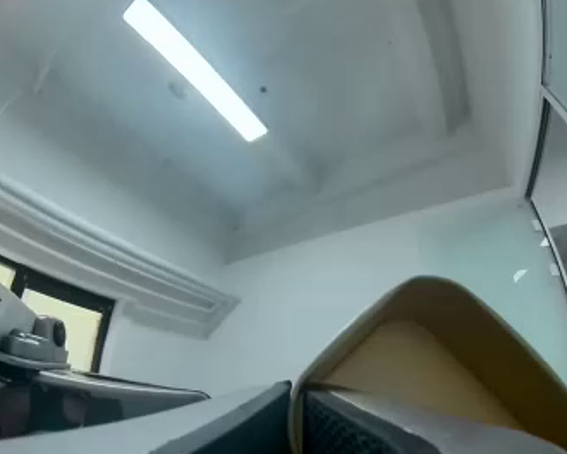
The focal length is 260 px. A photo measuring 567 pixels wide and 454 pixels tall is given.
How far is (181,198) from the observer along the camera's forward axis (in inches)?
126.73

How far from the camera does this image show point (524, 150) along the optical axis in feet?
4.845

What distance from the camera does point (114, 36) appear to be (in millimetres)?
1905

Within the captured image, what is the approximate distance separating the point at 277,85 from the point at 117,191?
197.4 cm

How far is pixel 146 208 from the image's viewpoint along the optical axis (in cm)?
279.2

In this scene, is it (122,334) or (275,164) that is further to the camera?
(275,164)

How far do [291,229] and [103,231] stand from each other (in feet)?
6.619

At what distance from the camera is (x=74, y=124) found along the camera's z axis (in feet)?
7.585

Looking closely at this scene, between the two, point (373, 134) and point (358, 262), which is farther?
point (373, 134)

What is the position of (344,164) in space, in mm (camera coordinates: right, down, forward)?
(760, -797, 3230)

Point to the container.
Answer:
(483,380)

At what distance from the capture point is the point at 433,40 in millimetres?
2031

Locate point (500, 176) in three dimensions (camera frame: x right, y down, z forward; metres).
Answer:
(2.065, -0.535, 2.066)

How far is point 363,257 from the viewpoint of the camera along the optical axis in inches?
91.24

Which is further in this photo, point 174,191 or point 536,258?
point 174,191

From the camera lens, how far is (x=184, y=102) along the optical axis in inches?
98.65

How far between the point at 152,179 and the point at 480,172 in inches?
140.67

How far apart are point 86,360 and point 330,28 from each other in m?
3.831
